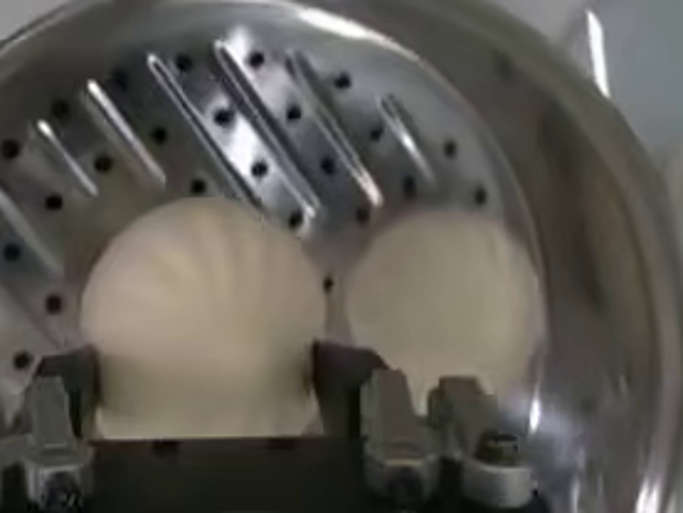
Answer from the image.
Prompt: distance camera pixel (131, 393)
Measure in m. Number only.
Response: 0.222

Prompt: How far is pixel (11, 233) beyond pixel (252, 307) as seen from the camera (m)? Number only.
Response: 0.049

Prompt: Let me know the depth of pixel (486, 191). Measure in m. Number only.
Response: 0.343

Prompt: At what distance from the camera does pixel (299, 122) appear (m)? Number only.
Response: 0.309

